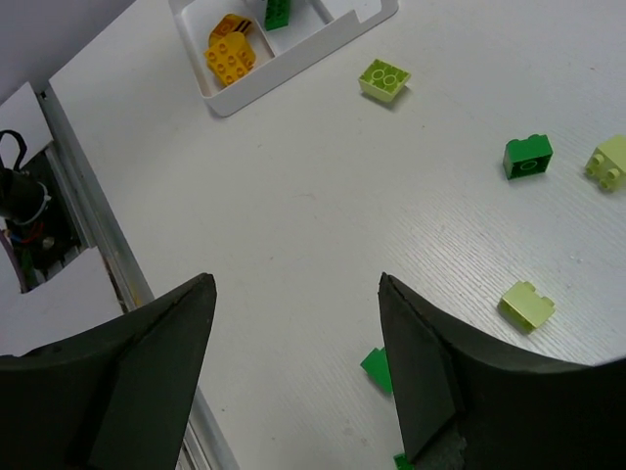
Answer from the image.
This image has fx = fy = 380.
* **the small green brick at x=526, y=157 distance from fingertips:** 26 centimeters
